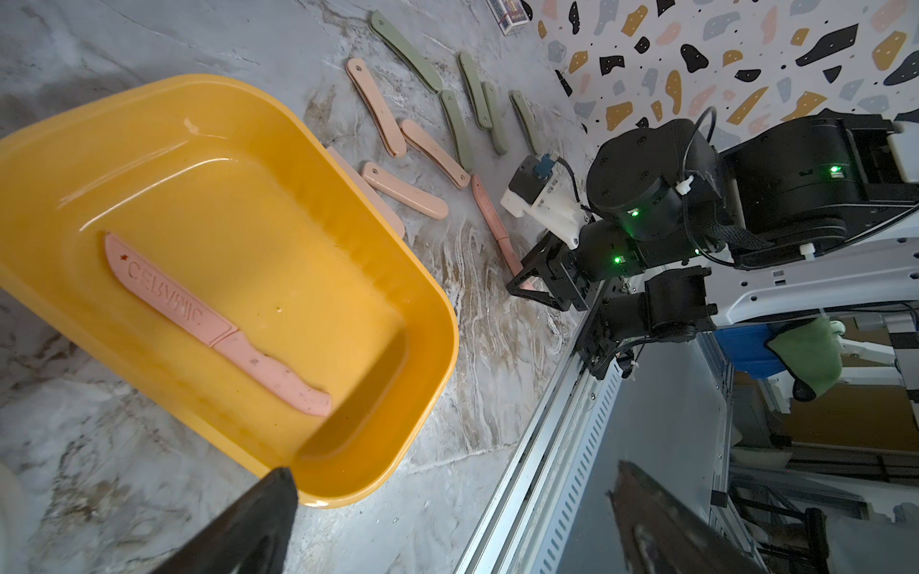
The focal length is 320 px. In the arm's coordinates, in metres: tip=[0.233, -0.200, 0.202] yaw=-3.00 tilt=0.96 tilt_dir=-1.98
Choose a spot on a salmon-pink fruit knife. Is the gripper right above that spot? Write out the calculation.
Salmon-pink fruit knife: pixel (135, 271)
Spot straight below the gripper: (304, 436)
Gap right in the picture ≈ -0.110 m
Gap up in the picture ≈ 0.093 m
Picture right, in the arm's axes = (cos(yaw), sin(yaw)) = (cos(-3.00), sin(-3.00)) = (-0.990, -0.141)
Picture up, in the arm's axes = (-sin(yaw), cos(yaw)) = (0.141, -0.990)
Move = gap right × picture right + gap up × picture up = -0.110 × (-0.990, -0.141) + 0.093 × (0.141, -0.990) = (0.122, -0.077) m
Target = tip + move = (0.233, -0.200) + (0.122, -0.077) = (0.355, -0.277) m
Length of the move = √(0.122² + (-0.077)²) = 0.144 m
Lined up (within 0.02 m)? 0.144 ≥ 0.02, so no
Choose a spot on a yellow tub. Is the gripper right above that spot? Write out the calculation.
Yellow tub: pixel (183, 164)
Spot straight below the gripper: (304, 436)
Gap right in the picture ≈ -0.100 m
Gap up in the picture ≈ 0.168 m
Picture right, in the arm's axes = (cos(yaw), sin(yaw)) = (cos(-3.00), sin(-3.00)) = (-0.990, -0.141)
Picture up, in the arm's axes = (-sin(yaw), cos(yaw)) = (0.141, -0.990)
Move = gap right × picture right + gap up × picture up = -0.100 × (-0.990, -0.141) + 0.168 × (0.141, -0.990) = (0.123, -0.152) m
Target = tip + move = (0.233, -0.200) + (0.123, -0.152) = (0.356, -0.352) m
Length of the move = √(0.123² + (-0.152)²) = 0.196 m
Lined up (within 0.02 m)? 0.196 ≥ 0.02, so no
